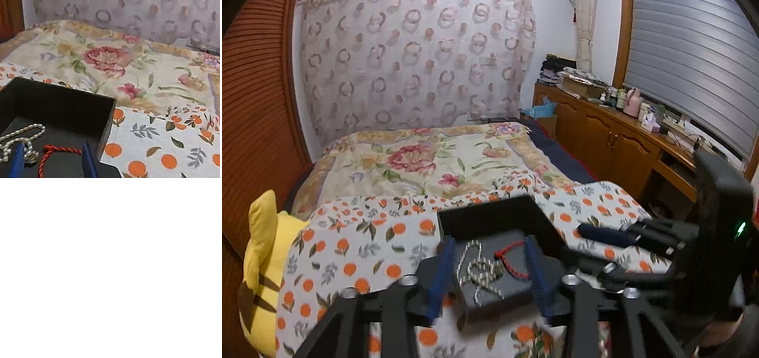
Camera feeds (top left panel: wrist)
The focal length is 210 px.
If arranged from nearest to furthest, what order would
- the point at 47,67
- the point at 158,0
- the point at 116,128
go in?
the point at 116,128 → the point at 47,67 → the point at 158,0

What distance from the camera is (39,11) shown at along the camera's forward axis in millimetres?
2078

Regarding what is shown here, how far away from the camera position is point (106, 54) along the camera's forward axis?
1106mm

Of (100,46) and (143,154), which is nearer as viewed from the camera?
(143,154)

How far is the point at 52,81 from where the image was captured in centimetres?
66.3

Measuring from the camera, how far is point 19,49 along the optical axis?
95.0cm

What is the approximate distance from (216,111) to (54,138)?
29.41 inches

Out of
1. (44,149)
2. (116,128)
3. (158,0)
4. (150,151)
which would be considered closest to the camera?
(44,149)

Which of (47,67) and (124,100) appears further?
(47,67)

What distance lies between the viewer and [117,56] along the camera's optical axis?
3.590ft

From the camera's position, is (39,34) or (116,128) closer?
(116,128)

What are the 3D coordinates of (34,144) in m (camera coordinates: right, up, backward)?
(-0.085, -0.065, -0.225)

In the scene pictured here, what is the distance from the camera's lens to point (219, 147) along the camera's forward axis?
0.840 feet

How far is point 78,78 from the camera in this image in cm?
86.0

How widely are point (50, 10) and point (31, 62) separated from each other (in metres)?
1.381

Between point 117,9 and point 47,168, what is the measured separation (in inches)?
75.44

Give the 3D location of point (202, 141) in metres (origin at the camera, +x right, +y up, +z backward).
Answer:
(0.133, -0.068, -0.263)

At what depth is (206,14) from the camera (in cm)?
172.1

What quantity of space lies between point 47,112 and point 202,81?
0.918 m

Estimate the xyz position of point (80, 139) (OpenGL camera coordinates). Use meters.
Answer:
(-0.033, -0.061, -0.242)

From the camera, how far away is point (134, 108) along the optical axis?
2.411 feet

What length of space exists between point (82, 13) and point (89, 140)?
196.1 centimetres

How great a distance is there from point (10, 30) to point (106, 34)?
624 millimetres
